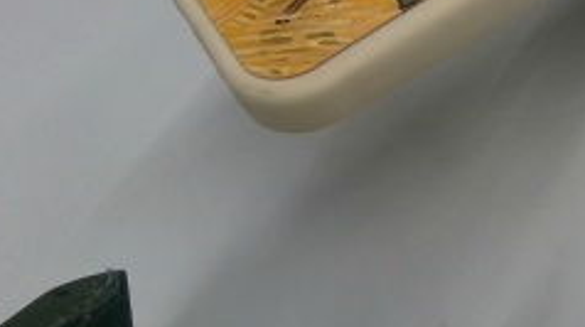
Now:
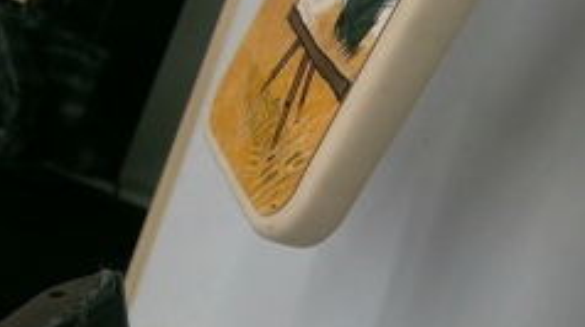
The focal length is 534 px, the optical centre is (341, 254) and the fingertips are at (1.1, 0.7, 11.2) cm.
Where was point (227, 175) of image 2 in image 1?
[186, 10]
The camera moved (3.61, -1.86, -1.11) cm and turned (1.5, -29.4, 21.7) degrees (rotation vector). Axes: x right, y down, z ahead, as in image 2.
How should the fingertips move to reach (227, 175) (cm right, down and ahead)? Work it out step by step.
In image 1: (186, 10)
Lens distortion: small
With the camera's turn undone = (186, 10) rotated by (-1.5, 29.4, -21.7) degrees = (387, 58)
Disparity in x = 387 - 227 = 160 px
Pixels from centre = 387 - 341 = 46 px
Depth = (focal length · move right - pixels from centre · move ahead) / disparity = (534 · 3.61 - 46 · (-1.11)) / 160 = (1927.74 - (-51.06)) / 160 = 1978.8 / 160 = 12.4 cm
Right of the camera = (x - centre x) · depth / focal length = (227 - 341) · 12.4 / 534 = -2.6 cm
Down from the camera = (y - centre y) · depth / focal length = (175 - 254) · 12.4 / 534 = -1.8 cm
Offset = (right, down, depth) - fingertips = (-2.6, -1.8, 12.4) - (1.1, 0.7, 11.2) = (-3.7, -2.5, 1.2) cm
If I closed now, would that point be between the fingertips? no
